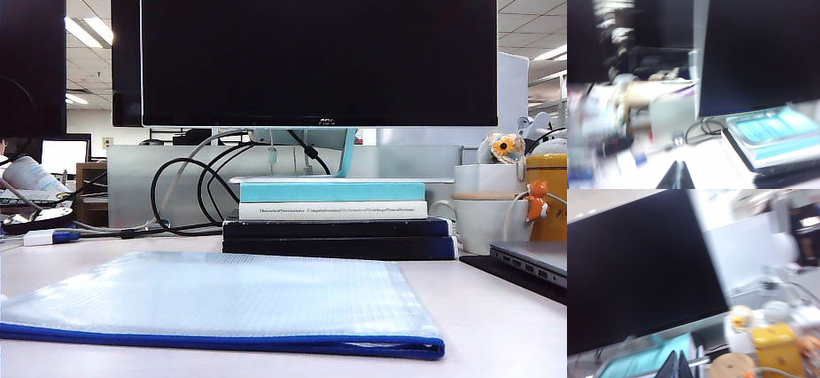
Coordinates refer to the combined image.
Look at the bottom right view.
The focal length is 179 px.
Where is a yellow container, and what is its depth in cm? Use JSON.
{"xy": [776, 346], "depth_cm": 36.7}
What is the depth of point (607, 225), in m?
0.386
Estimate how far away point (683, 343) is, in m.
0.526
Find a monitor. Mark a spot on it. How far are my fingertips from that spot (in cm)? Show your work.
Where the fingertips would meet: pixel (679, 352), depth ≈ 9.6 cm
Monitor: pixel (642, 271), depth ≈ 41.5 cm
Ahead = object depth - fingertip depth = 41.5 - 9.6 = 31.9 cm
Right of the fingertips ≈ -11.4 cm
Down from the fingertips ≈ -6.3 cm
Straight-line distance = sqrt(ahead^2 + right^2 + down^2) = sqrt(31.9^2 + (-11.4)^2 + (-6.3)^2) = 34.5 cm
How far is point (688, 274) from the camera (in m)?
0.419
